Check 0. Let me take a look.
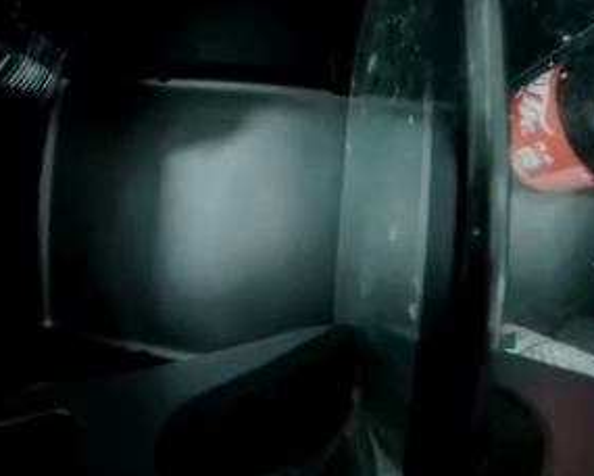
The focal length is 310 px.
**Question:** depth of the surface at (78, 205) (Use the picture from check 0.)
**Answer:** 12.8 inches

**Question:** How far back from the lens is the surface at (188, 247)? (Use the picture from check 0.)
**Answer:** 12.7 inches

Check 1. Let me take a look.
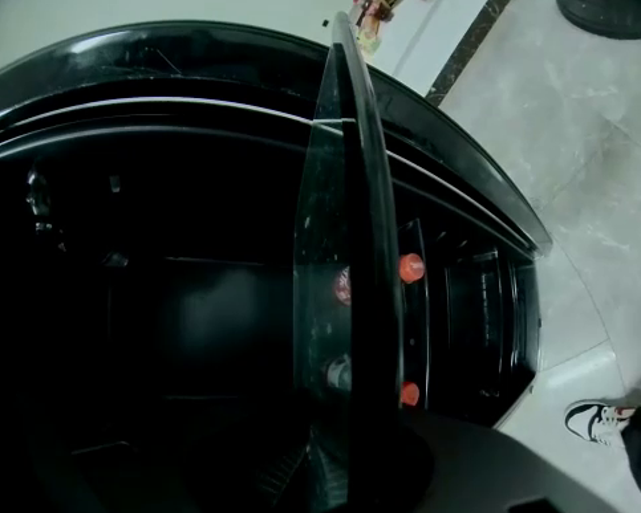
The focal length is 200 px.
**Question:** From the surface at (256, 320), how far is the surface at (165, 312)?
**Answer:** 7.2 inches

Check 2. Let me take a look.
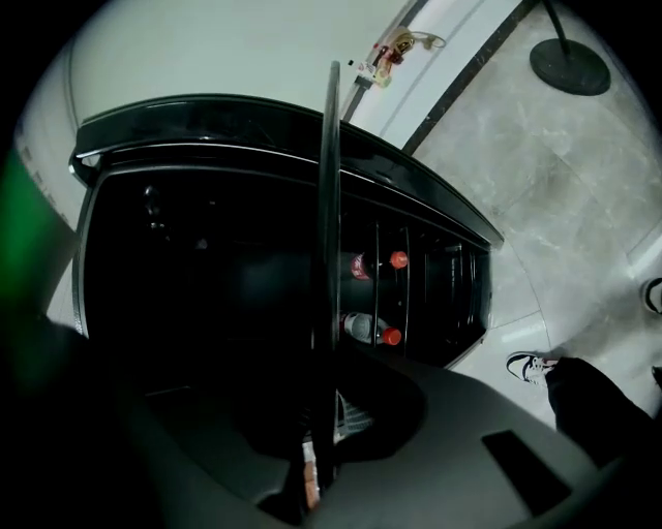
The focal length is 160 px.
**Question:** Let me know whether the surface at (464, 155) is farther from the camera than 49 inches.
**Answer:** No

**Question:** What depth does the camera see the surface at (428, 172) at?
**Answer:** 7.0 inches

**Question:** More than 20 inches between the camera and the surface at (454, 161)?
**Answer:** Yes

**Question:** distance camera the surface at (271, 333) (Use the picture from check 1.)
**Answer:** 15.1 inches

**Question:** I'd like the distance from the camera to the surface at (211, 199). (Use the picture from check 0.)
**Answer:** 12.5 inches

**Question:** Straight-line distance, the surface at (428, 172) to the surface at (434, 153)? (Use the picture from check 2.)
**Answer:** 34.7 inches

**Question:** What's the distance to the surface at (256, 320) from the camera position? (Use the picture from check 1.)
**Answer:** 15.0 inches

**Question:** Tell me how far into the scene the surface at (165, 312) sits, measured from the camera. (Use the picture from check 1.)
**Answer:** 12.5 inches

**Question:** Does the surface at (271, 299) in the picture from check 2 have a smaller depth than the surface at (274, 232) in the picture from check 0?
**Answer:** No

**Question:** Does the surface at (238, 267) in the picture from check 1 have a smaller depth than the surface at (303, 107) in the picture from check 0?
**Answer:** No

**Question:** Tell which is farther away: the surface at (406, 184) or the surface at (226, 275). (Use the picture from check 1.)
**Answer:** The surface at (226, 275)

